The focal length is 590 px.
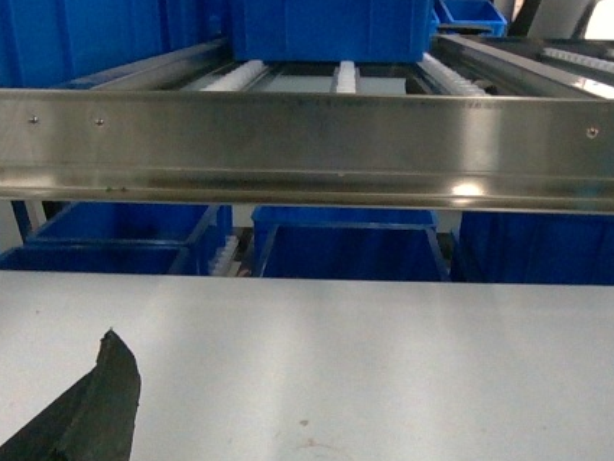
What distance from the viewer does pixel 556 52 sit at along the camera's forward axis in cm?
118.9

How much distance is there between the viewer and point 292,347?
486 mm

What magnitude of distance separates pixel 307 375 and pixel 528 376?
17.4cm

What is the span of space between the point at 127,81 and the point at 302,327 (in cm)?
30.6

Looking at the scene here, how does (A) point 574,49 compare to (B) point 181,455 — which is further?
(A) point 574,49

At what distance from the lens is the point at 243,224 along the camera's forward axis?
1.47m

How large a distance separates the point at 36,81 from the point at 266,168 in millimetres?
238

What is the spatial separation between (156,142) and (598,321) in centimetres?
42.2

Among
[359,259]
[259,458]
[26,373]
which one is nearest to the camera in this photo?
[259,458]

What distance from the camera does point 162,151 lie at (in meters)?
0.51

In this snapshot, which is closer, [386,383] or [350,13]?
[386,383]

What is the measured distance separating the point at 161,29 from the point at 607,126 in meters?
0.66

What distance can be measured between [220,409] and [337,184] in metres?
0.21

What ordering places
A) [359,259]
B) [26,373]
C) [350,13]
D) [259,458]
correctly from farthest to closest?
[359,259]
[350,13]
[26,373]
[259,458]

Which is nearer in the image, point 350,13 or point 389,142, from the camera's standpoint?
point 389,142

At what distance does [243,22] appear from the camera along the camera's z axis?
3.030ft

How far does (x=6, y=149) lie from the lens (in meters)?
0.52

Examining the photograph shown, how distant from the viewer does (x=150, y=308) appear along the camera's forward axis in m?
0.54

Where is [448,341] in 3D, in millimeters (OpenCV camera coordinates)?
(120, 94, 489)

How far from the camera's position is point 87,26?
0.65 metres

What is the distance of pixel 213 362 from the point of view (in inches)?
18.55

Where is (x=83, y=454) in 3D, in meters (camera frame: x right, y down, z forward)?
(-0.033, 0.033, 0.086)

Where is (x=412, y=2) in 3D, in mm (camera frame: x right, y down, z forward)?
(163, -355, 902)
